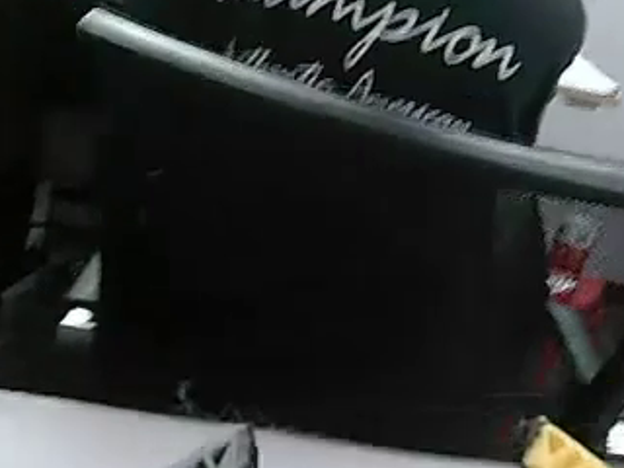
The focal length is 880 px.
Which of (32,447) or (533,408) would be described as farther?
(533,408)

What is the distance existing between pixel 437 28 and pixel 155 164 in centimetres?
32.0

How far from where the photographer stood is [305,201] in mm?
570

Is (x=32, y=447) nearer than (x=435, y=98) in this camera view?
Yes

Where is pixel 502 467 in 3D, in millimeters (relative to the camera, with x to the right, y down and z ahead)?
(117, 143, 536)

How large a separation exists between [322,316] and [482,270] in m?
0.121

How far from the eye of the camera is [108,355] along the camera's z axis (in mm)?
711

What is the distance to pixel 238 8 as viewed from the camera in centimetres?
78.2

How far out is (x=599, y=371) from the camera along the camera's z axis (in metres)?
0.692

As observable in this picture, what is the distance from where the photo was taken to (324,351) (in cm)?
66.7

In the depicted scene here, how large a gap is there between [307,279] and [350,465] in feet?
0.509

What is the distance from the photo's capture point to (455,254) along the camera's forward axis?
0.603 meters

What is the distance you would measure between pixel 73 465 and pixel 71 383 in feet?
0.924

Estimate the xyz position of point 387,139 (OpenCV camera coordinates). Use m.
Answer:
(0.045, -0.056, 0.523)

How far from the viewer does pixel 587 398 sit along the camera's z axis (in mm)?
701

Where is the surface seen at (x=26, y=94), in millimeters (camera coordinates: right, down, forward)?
(-607, -296, 1898)

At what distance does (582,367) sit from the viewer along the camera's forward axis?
0.706 meters

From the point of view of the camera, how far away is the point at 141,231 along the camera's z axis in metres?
0.617

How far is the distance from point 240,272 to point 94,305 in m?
0.146

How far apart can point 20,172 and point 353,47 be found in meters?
1.364

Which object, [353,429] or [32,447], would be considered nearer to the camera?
[32,447]
